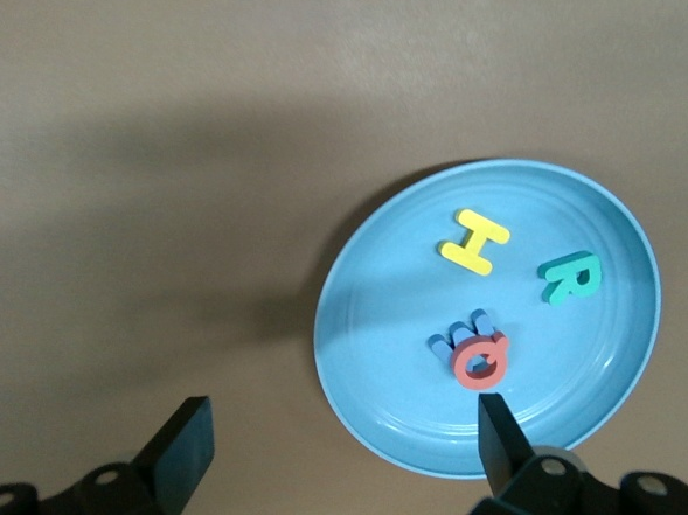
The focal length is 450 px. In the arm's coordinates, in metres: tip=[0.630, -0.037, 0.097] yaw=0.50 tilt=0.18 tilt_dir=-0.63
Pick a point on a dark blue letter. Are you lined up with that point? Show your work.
Dark blue letter: pixel (457, 332)
Where the gripper would land: (341, 301)
Error right in the picture ~ 0.067 m
Error up in the picture ~ -0.025 m
Picture right, in the arm's axes = (cos(yaw), sin(yaw)) = (cos(0.50), sin(0.50)) = (0.878, 0.479)
Picture up, in the arm's axes = (-sin(yaw), cos(yaw)) = (-0.479, 0.878)
Move = error right * picture right + error up * picture up = 0.067 * (0.878, 0.479) + (-0.025) * (-0.479, 0.878) = (0.071, 0.010) m
New position = tip + move = (0.630, -0.037) + (0.071, 0.010) = (0.701, -0.027) m
Distance to move = sqrt(0.071**2 + 0.010**2) = 0.072 m
Lined up (within 0.02 m)? 0.072 >= 0.02, so no
